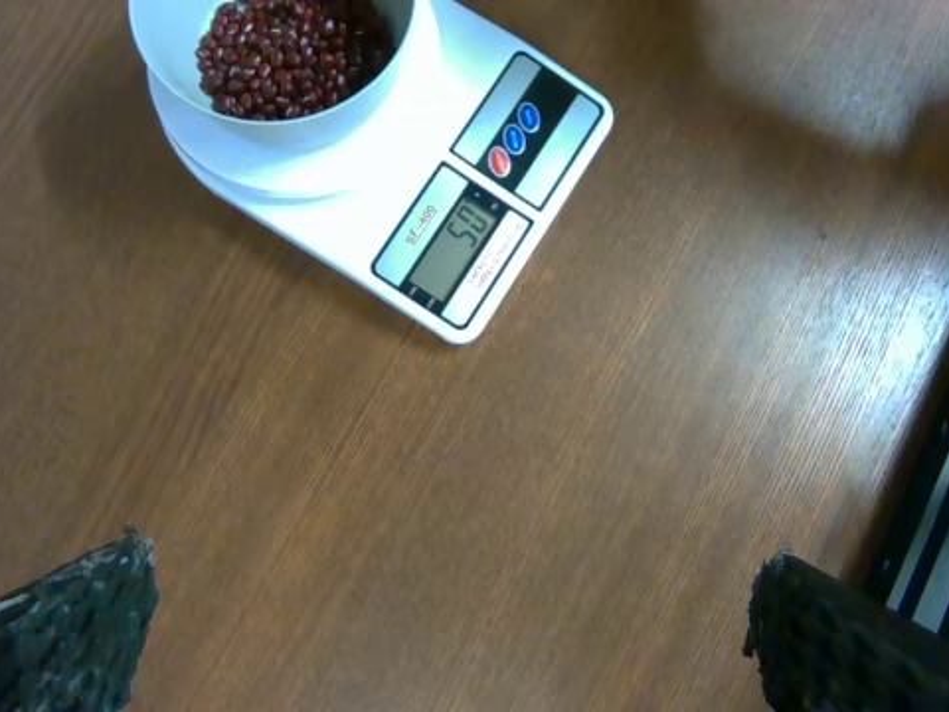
The side offset from the fingertips to the scale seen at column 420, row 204 works out to 2.2 centimeters left.
The hand-frame displacement from the fingertips to the bowl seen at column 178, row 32 is 13.0 centimeters left, 7.7 centimeters up and 25.4 centimeters forward.
The fingertips would draw even with the red button after a forward move of 26.8 centimeters.
Looking down the gripper's axis, the fingertips are behind the scale by 25.0 centimeters.
To center the red button on the tool axis, the gripper moves 1.8 centimeters right and 1.9 centimeters up.
